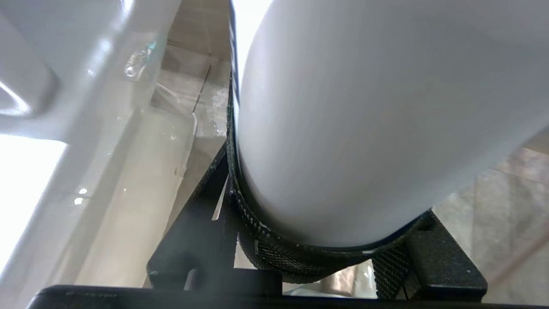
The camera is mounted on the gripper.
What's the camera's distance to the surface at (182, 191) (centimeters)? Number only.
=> 59.2
